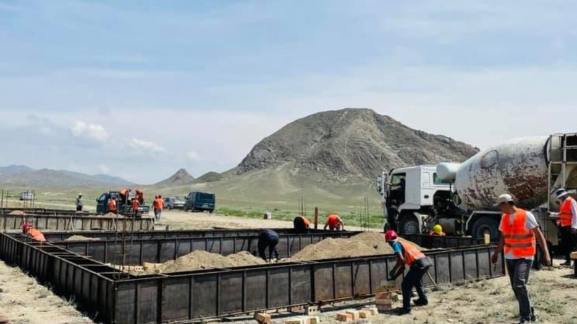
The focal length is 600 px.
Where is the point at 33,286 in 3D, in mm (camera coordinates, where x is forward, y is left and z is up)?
(13060, 5458, -2677)

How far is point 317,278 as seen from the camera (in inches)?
450

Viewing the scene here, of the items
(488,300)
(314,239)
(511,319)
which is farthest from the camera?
(314,239)

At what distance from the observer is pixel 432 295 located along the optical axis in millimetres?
12490

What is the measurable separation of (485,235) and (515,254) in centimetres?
826

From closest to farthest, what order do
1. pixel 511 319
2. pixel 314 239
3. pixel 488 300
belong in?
pixel 511 319, pixel 488 300, pixel 314 239

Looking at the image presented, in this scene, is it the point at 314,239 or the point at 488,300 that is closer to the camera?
the point at 488,300

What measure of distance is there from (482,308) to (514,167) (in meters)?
7.81

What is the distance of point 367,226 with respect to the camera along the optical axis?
34604mm

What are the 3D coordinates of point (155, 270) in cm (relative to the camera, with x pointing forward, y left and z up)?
(1449, 318, -260)

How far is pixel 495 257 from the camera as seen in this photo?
30.1ft

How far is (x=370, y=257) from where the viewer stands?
12.5 m

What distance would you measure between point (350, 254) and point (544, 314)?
6111 millimetres

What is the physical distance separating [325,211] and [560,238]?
59.7 meters

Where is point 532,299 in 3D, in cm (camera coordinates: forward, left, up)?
(1125, -460, -260)

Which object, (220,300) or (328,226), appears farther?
(328,226)

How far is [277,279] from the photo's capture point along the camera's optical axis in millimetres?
10892

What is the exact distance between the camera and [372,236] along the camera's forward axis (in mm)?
17731

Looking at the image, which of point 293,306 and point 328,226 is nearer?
point 293,306

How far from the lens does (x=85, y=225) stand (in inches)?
1133

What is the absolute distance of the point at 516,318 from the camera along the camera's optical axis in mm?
9893

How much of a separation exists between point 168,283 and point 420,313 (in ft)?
14.8

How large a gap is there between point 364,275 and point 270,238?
415 centimetres
